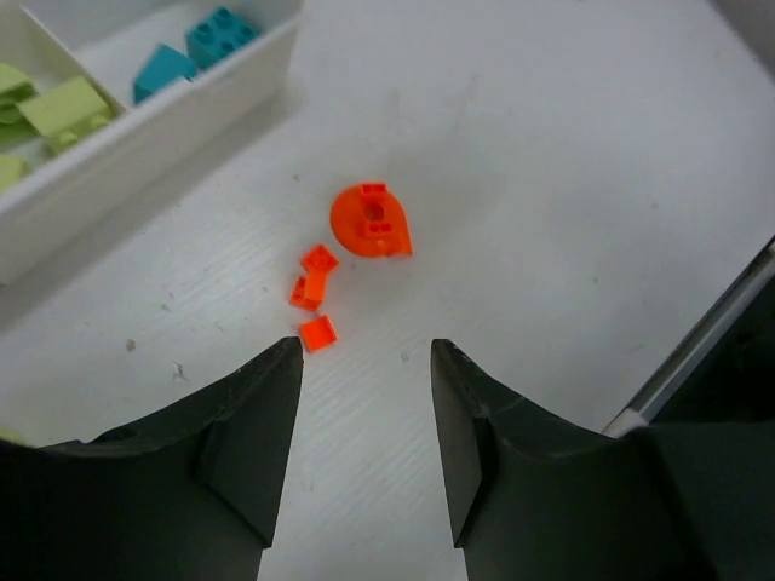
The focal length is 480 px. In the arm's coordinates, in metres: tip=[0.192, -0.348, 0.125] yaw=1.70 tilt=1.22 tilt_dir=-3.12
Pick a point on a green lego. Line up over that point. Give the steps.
Green lego: at (68, 111)
Going straight down, the gripper lands at: (319, 392)
Error right in the picture ≈ -0.128 m
Error up in the picture ≈ 0.118 m
Picture right, in the arm's axes = (cos(yaw), sin(yaw)) = (cos(1.70), sin(1.70)) = (-0.129, 0.992)
Picture up, in the arm's axes = (-sin(yaw), cos(yaw)) = (-0.992, -0.129)
Move = error right · picture right + error up · picture up = -0.128 · (-0.129, 0.992) + 0.118 · (-0.992, -0.129) = (-0.101, -0.142) m
Target = tip + move = (0.192, -0.348) + (-0.101, -0.142) = (0.091, -0.490) m
Length of the move = √((-0.101)² + (-0.142)²) = 0.174 m
Lined up before the move (within 0.02 m)? 0.174 ≥ 0.02, so no
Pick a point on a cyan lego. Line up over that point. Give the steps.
Cyan lego: at (167, 65)
Going straight down, the gripper lands at: (319, 392)
Error right in the picture ≈ -0.090 m
Error up in the picture ≈ 0.155 m
Picture right, in the arm's axes = (cos(yaw), sin(yaw)) = (cos(1.70), sin(1.70)) = (-0.129, 0.992)
Picture up, in the arm's axes = (-sin(yaw), cos(yaw)) = (-0.992, -0.129)
Move = error right · picture right + error up · picture up = -0.090 · (-0.129, 0.992) + 0.155 · (-0.992, -0.129) = (-0.142, -0.109) m
Target = tip + move = (0.192, -0.348) + (-0.142, -0.109) = (0.050, -0.457) m
Length of the move = √((-0.142)² + (-0.109)²) = 0.179 m
Lined up before the move (within 0.02 m)? 0.179 ≥ 0.02, so no
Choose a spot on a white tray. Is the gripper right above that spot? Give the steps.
White tray: at (57, 41)
Going straight down, the gripper lands at: (319, 392)
Error right in the picture ≈ -0.135 m
Error up in the picture ≈ 0.150 m
Picture right, in the arm's axes = (cos(yaw), sin(yaw)) = (cos(1.70), sin(1.70)) = (-0.129, 0.992)
Picture up, in the arm's axes = (-sin(yaw), cos(yaw)) = (-0.992, -0.129)
Move = error right · picture right + error up · picture up = -0.135 · (-0.129, 0.992) + 0.150 · (-0.992, -0.129) = (-0.131, -0.153) m
Target = tip + move = (0.192, -0.348) + (-0.131, -0.153) = (0.061, -0.501) m
Length of the move = √((-0.131)² + (-0.153)²) = 0.201 m
Lined up (within 0.02 m)? 0.201 ≥ 0.02, so no
